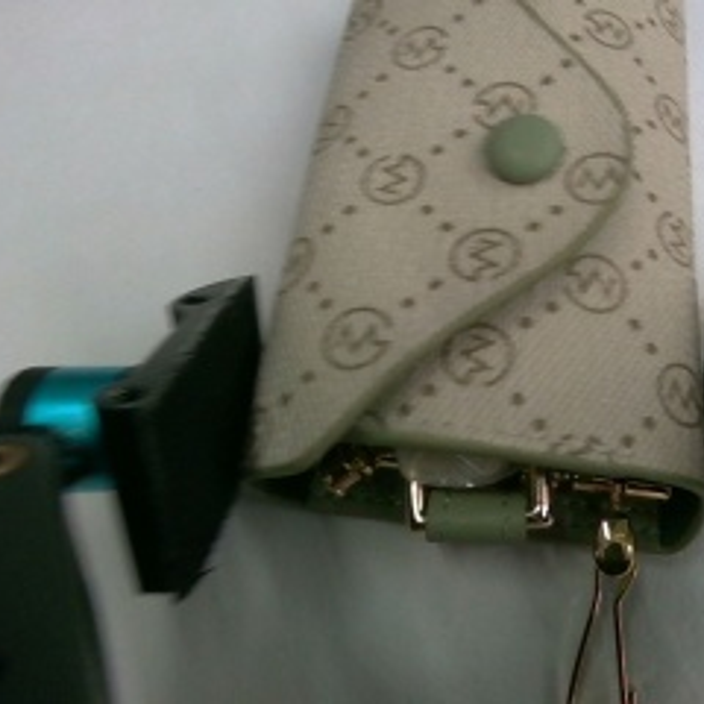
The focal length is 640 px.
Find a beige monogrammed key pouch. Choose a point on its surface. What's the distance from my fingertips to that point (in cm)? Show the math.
Where the fingertips would meet: pixel (483, 388), depth ≈ 11.2 cm
Beige monogrammed key pouch: pixel (479, 403), depth ≈ 7.8 cm
Ahead = object depth - fingertip depth = 7.8 - 11.2 = -3.4 cm
Right of the fingertips ≈ -0.3 cm
Down from the fingertips ≈ 0.0 cm
Distance = sqrt(ahead^2 + right^2 + down^2) = sqrt((-3.4)^2 + (-0.3)^2 + 0.0^2) = 3.4 cm
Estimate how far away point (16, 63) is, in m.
0.136
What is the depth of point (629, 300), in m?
0.083
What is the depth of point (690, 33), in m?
0.138
